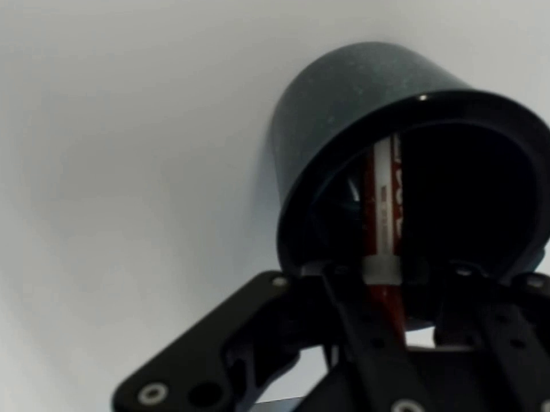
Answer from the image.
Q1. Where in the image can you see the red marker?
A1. column 384, row 201

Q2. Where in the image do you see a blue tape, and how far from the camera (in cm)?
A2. This photo doesn't show any blue tape.

